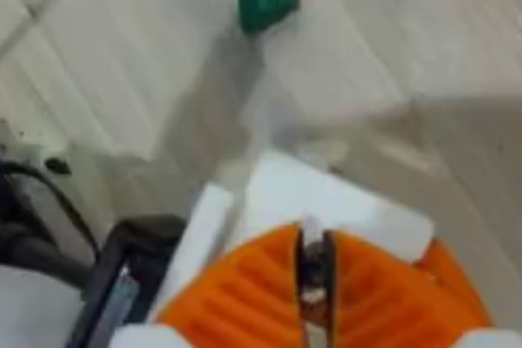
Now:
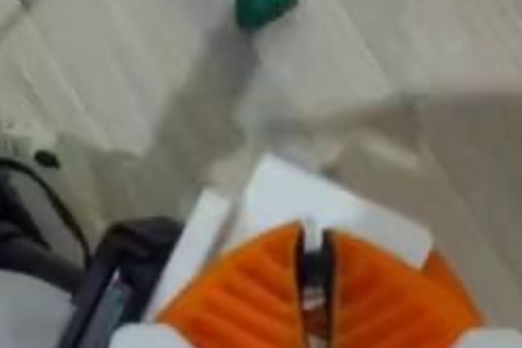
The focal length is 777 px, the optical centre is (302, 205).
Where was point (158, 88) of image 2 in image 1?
[164, 92]
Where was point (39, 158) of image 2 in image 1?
[49, 164]
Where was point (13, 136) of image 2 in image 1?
[24, 144]
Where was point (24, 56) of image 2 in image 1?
[33, 64]
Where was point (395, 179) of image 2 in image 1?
[401, 177]
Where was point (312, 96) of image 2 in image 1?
[317, 97]
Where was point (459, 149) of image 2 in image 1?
[463, 146]
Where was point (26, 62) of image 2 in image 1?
[35, 70]
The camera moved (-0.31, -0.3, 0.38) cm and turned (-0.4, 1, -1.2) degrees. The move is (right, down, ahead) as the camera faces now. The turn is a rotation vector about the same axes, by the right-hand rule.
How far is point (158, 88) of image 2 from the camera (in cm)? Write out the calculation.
In image 1: (164, 92)
Lens distortion: small
Corrected for the turn = (164, 92) rotated by (0.4, -1, 1.2) degrees = (152, 83)
Shift in x = 152 - 158 = -6 px, too small to triangulate
Depth by eye ~ 39.2 cm
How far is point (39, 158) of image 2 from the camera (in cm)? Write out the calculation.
In image 1: (49, 164)
Lens distortion: small
Corrected for the turn = (49, 164) rotated by (0.4, -1, 1.2) degrees = (35, 153)
Shift in y = 153 - 158 = -5 px, too small to triangulate
Depth by eye ~ 40.7 cm
